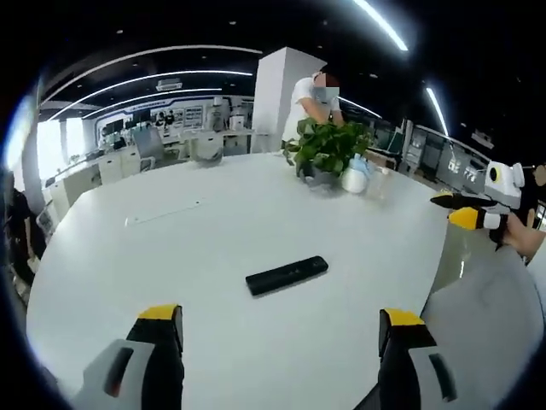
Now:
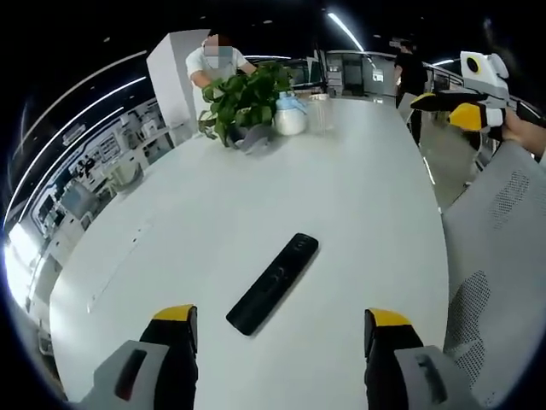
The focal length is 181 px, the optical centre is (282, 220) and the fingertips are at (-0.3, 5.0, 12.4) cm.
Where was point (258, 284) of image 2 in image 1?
[277, 270]
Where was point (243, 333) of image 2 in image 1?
[252, 293]
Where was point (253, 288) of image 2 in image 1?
[273, 271]
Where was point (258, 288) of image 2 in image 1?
[276, 272]
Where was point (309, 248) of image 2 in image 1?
[321, 267]
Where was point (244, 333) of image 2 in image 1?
[253, 293]
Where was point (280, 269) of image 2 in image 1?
[295, 269]
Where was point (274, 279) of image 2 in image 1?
[289, 272]
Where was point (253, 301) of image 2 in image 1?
[269, 278]
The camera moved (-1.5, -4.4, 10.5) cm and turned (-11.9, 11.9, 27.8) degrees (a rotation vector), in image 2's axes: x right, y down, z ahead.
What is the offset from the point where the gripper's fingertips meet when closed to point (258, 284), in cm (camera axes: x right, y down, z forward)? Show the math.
In image 1: (277, 270)
Lens distortion: small
Corrected for the turn = (277, 270) rotated by (11.9, -11.9, -27.8) degrees = (256, 238)
Parallax in y = 238 - 284 = -46 px
Pixels from centre = 238 - 220 = 18 px
Depth = (focal length * move down - pixels from centre * move ahead) / parallax = (181 * (-4.4) - 18 * 10.5) / (-46) = (-796.4 - 189) / (-46) = -985.4 / (-46) = 21.4 cm
Right of the camera ~ -3.1 cm
Down from the camera ~ 8.0 cm
Offset = (right, down, depth) - fingertips = (-3.1, 8.0, 21.4) - (-0.3, 5.0, 12.4) = (-2.8, 3.0, 9.0) cm
Would closing now pinch that exact spot? no
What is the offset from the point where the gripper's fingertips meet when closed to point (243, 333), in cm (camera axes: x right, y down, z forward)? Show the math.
In image 1: (252, 293)
Lens distortion: too large to triangulate
Estimated depth ~ 16.8 cm
Right of the camera ~ -4.3 cm
Down from the camera ~ 12.4 cm
Offset = (right, down, depth) - fingertips = (-4.3, 12.4, 16.8) - (-0.3, 5.0, 12.4) = (-4.0, 7.4, 4.4) cm
Would closing now pinch that exact spot? no
